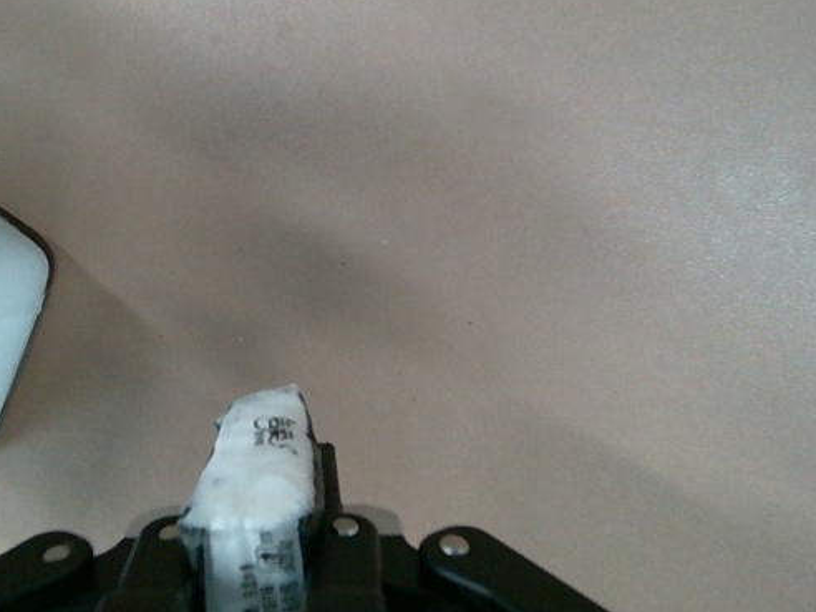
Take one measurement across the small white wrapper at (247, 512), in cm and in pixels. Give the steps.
Real size: about 2.2 cm
Edge pixels: (186, 512), (315, 512)
Size in the image = 315 - 186 = 129 px
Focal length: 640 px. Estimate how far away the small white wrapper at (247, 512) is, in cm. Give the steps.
Distance from the camera = focal length * real size / size in the image = 640 * 2.2 / 129 = 10.9 cm
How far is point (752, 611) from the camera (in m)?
0.222
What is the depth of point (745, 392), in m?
0.215
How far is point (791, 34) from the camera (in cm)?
19.9
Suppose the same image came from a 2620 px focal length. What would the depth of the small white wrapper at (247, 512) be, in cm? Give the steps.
Distance from the camera = focal length * real size / size in the image = 2620 * 2.2 / 129 = 44.7 cm
